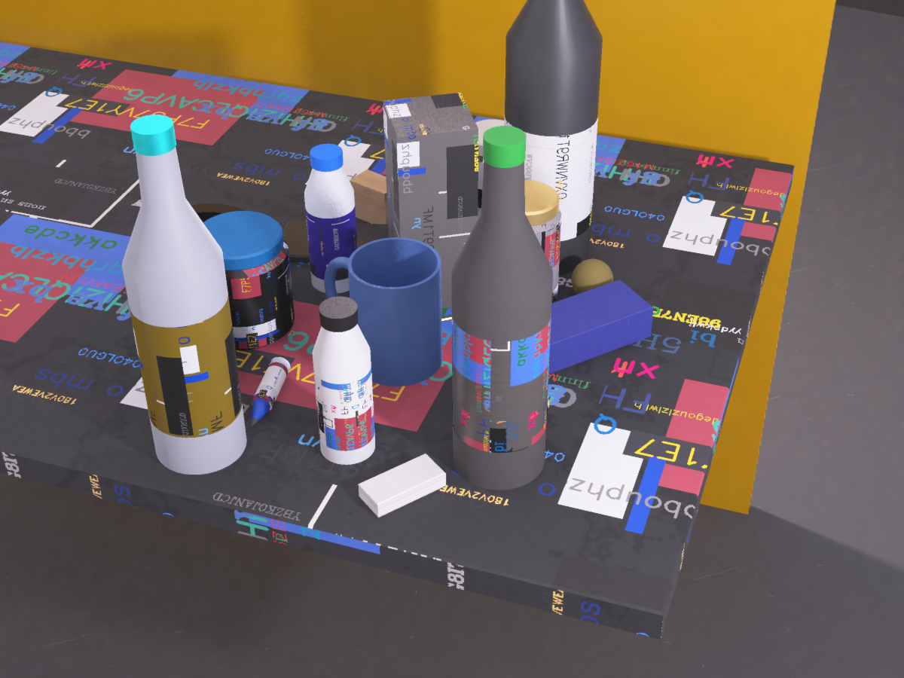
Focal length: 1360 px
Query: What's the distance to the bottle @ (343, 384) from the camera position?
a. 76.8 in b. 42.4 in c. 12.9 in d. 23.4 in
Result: b. 42.4 in
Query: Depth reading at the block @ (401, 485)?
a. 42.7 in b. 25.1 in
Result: a. 42.7 in
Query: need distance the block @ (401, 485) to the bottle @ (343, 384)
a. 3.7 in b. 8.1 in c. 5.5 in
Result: a. 3.7 in
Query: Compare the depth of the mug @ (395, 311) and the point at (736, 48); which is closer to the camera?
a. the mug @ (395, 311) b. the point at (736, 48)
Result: a. the mug @ (395, 311)
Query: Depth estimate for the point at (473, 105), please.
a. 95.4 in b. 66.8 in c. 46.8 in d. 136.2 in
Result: b. 66.8 in
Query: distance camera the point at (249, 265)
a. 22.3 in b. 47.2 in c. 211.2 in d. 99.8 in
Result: b. 47.2 in
